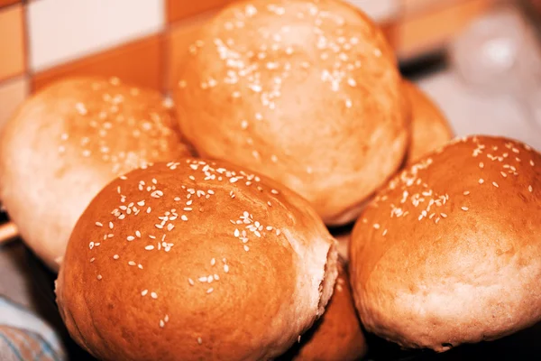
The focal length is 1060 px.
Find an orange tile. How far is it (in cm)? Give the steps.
Pixel: (115, 64)
Opposite edges: (33, 77), (162, 58)
Span in the image = √((162 - 33)² + (77 - 58)²) = 130 px
Physical span ≈ 8.2 cm
Depth = focal length · physical span / span in the image = 1060 · 8.2 / 130 = 66.9 cm
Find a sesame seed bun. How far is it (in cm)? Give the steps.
Pixel: (453, 246)
Opposite edges: (389, 338), (524, 145)
Span in the image = √((524 - 389)² + (338 - 145)²) = 236 px
Physical span ≈ 11.5 cm
Depth = focal length · physical span / span in the image = 1060 · 11.5 / 236 = 51.7 cm
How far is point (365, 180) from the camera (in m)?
0.558
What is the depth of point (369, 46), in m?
0.572
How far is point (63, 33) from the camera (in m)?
0.631
